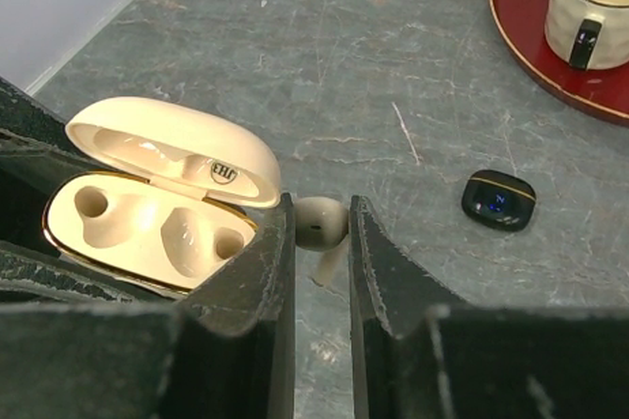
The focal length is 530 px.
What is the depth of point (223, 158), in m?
0.12
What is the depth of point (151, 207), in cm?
12.8
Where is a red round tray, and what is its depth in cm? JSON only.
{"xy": [621, 95], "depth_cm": 45.1}
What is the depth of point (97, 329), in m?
0.03
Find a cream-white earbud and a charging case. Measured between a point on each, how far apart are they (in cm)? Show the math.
Cream-white earbud: at (321, 216), depth ~ 14.2 cm
Charging case: at (161, 225), depth ~ 12.5 cm
Gap across the image ~ 3.8 cm
Depth gap = 14.2 - 12.5 = 1.7 cm
Distance = sqrt(gap across the image**2 + depth gap**2) = sqrt(3.8**2 + 1.7**2) = 4.2 cm
